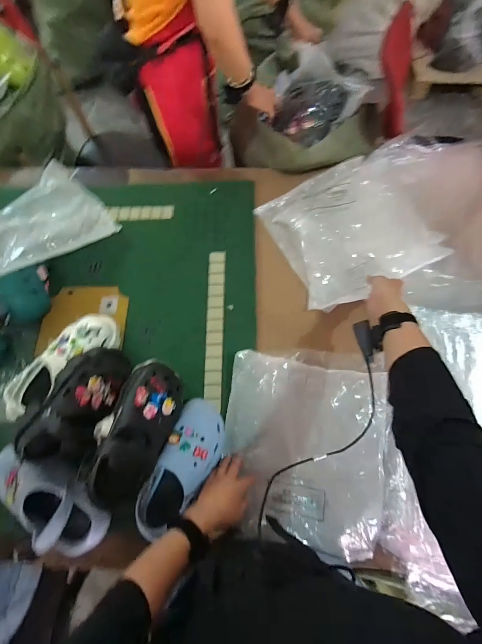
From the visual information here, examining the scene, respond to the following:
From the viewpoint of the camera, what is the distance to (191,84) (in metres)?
0.760

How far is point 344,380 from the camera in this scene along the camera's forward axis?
62.6 centimetres

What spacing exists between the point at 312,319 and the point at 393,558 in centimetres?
48.9

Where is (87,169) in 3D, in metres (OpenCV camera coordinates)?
(-0.444, -0.442, 0.867)

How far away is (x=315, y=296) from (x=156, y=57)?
2.172 ft

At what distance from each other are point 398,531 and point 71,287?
2.889 feet

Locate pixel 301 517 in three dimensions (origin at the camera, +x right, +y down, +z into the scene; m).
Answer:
(0.116, 0.372, 0.571)

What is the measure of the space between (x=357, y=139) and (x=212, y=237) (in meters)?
0.463

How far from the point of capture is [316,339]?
2.387 feet

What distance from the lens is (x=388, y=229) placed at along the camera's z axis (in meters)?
0.644

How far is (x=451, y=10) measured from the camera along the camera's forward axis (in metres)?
1.432

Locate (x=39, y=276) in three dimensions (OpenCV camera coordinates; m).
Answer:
(-0.473, -0.108, 0.701)

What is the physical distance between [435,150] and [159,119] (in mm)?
725

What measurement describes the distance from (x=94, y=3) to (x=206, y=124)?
1.391 metres

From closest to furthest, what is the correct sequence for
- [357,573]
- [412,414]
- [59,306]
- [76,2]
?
[412,414]
[357,573]
[59,306]
[76,2]

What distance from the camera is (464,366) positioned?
615mm

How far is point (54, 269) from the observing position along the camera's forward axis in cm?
72.6

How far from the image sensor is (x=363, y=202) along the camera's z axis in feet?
2.234

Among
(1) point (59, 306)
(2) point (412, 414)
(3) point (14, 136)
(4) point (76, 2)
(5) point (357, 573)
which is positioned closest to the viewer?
(2) point (412, 414)

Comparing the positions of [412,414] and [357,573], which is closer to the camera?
[412,414]

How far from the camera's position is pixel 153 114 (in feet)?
2.606

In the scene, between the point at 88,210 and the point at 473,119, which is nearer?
the point at 88,210
